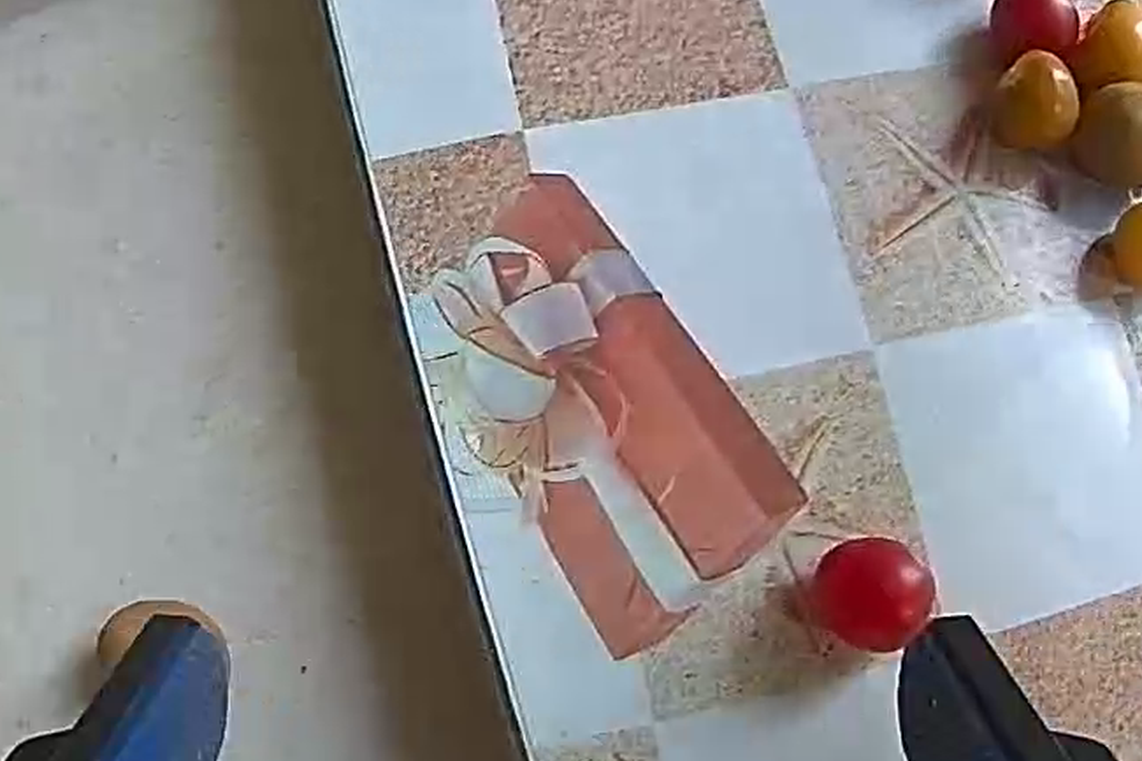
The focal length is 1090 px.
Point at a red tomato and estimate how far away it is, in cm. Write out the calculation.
Location: (867, 589)
Edge pixels: (872, 536), (872, 651)
Size in pixels = 651 − 536 = 115 px
Actual size ≈ 2.2 cm
Depth = focal length × actual size ÷ size in pixels = 1090 × 2.2 ÷ 115 = 20.9 cm
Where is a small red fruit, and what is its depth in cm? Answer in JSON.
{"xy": [1033, 18], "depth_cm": 23.6}
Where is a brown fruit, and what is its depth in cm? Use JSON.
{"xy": [1130, 137], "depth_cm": 22.3}
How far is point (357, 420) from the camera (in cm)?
22.0
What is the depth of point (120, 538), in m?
0.211
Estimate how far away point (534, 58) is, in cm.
25.2
